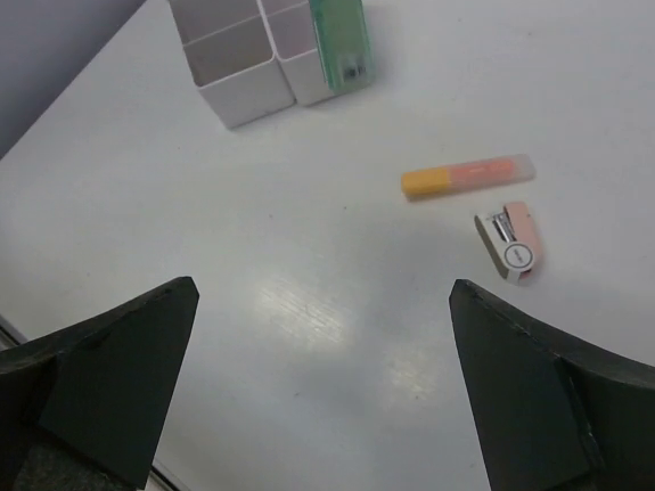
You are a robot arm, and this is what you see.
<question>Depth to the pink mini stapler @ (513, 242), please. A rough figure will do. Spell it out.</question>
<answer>Thirty-six centimetres</answer>
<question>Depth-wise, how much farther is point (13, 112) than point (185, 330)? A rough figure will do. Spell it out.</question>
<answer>Fifty-one centimetres</answer>
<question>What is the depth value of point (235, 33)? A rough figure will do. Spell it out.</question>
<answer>Forty-seven centimetres</answer>
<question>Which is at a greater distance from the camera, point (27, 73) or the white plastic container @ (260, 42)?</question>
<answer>Point (27, 73)</answer>
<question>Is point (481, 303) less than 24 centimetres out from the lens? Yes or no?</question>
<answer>Yes</answer>
